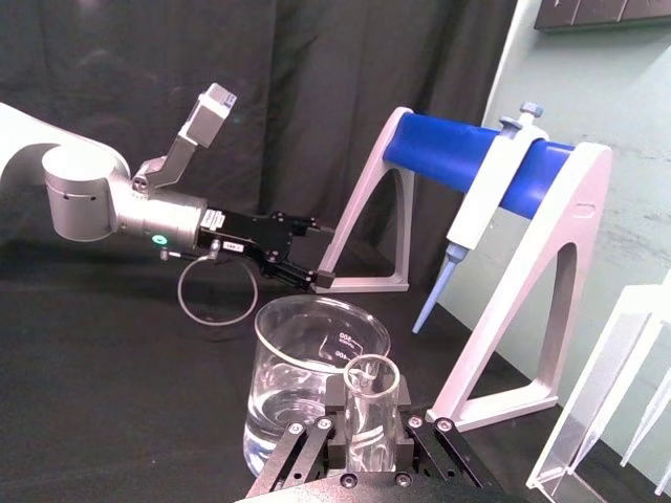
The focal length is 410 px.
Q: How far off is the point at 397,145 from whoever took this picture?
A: 54.8 cm
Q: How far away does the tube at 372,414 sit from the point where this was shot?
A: 12.8 cm
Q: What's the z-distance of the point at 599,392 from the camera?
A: 31.5 cm
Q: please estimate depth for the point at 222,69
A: 78.6 cm
